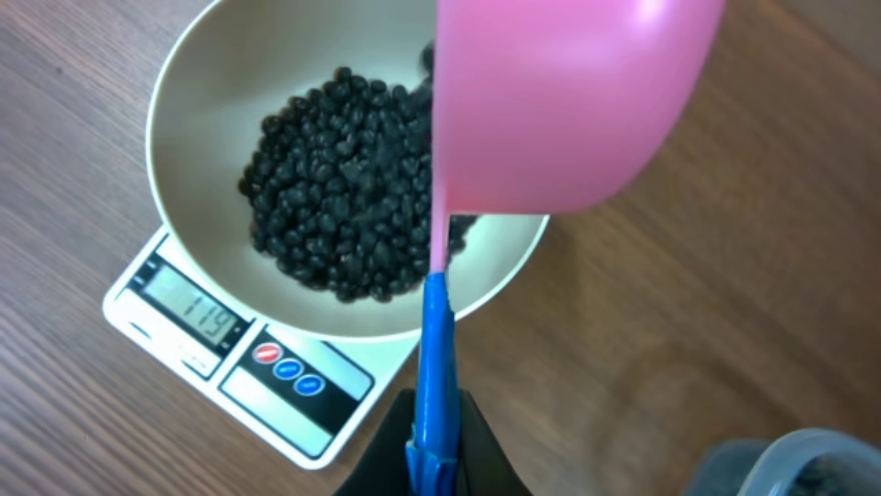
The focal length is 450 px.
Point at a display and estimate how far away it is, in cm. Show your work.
Position in the image: (194, 307)
Endpoints: (154, 277), (226, 332)
Size in the image = √((226 - 154)² + (332 - 277)²) = 91 px
Physical size ≈ 5.0 cm
Depth = focal length · physical size / size in the image = 450 · 5.0 / 91 = 24.7 cm
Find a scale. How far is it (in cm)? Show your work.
Position in the image: (298, 385)
Endpoints: (145, 247), (369, 410)
Size in the image = √((369 - 145)² + (410 - 247)²) = 277 px
Physical size ≈ 15.2 cm
Depth = focal length · physical size / size in the image = 450 · 15.2 / 277 = 24.7 cm
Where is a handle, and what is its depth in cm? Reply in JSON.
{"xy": [432, 447], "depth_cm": 6.7}
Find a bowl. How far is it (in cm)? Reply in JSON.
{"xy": [262, 48], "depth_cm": 20.9}
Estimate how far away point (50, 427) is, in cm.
24.0
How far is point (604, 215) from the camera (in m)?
0.301
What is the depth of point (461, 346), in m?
0.275
